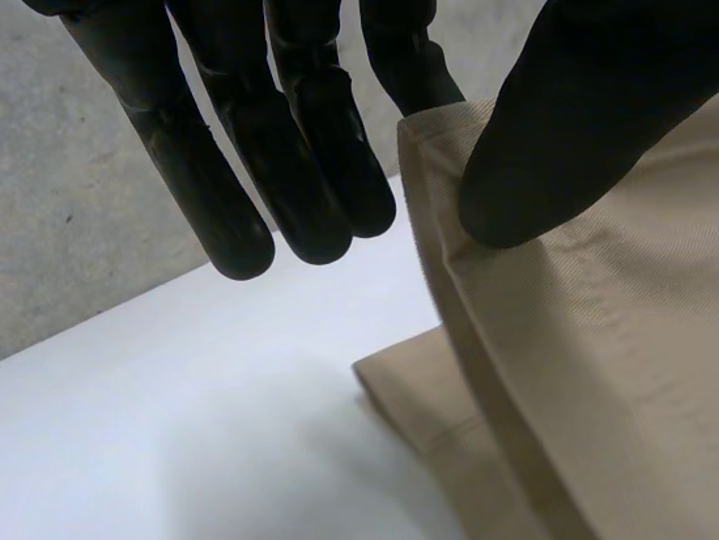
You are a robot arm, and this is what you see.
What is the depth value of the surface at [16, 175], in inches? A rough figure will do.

I'd estimate 19 inches.

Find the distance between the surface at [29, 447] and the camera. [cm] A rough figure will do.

Looks like 38 centimetres.

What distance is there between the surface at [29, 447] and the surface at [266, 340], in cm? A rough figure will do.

approx 18 centimetres

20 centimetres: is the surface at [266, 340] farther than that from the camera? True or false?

True

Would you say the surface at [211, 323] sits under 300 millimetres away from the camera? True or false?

False

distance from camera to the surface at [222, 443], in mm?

Its depth is about 336 millimetres.

